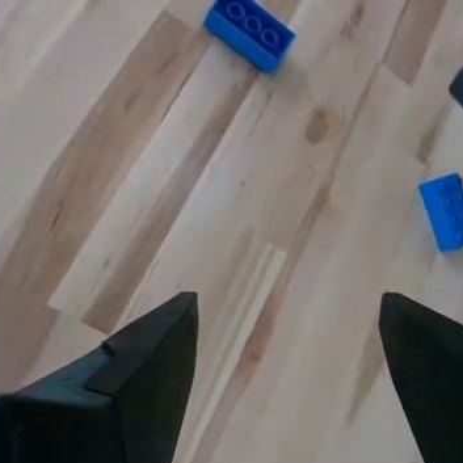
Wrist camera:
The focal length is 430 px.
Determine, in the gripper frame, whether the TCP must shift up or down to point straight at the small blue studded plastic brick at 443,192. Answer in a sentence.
You'd move down.
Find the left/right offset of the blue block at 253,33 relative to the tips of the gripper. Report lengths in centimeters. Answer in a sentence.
That's 1.5cm left.
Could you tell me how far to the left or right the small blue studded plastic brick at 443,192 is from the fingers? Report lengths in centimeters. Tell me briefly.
Around 15.2cm right.
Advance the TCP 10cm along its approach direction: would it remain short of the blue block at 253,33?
Yes
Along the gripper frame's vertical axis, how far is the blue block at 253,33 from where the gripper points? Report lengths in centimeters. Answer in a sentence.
You'd move 9.3cm up.
